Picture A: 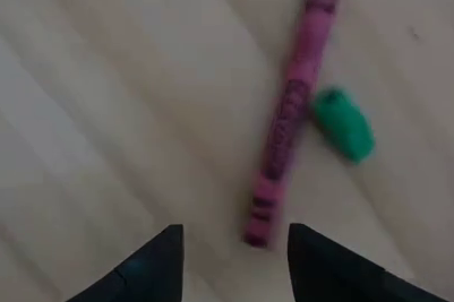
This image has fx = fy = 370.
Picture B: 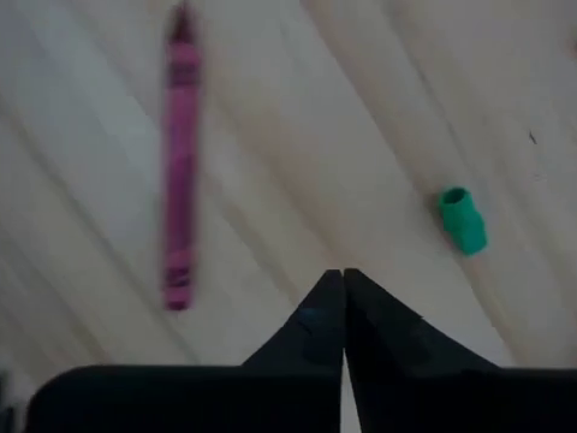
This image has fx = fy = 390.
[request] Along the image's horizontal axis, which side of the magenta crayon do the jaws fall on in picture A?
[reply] left
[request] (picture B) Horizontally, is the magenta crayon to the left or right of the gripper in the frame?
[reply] left
